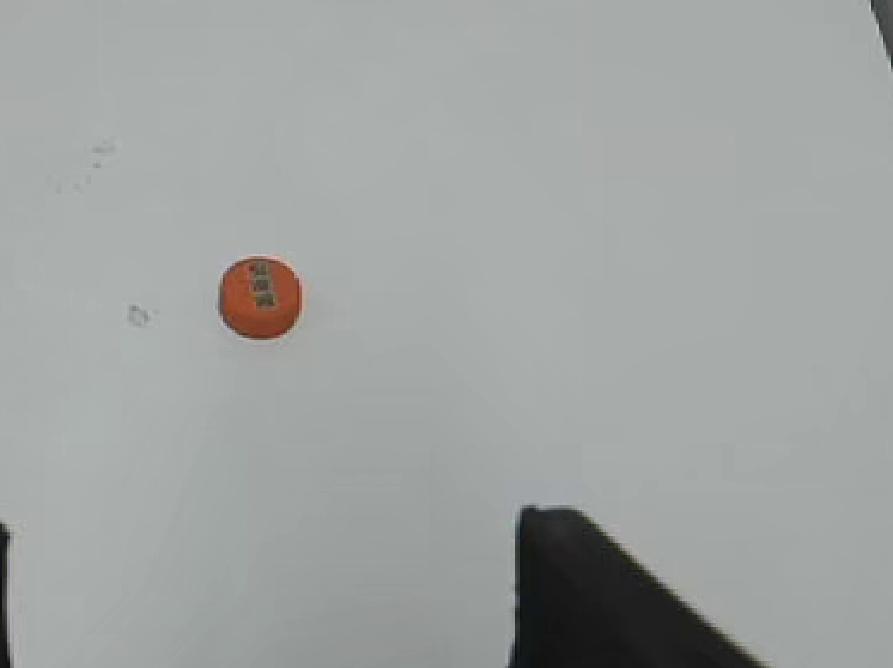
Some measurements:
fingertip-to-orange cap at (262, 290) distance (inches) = 11.7
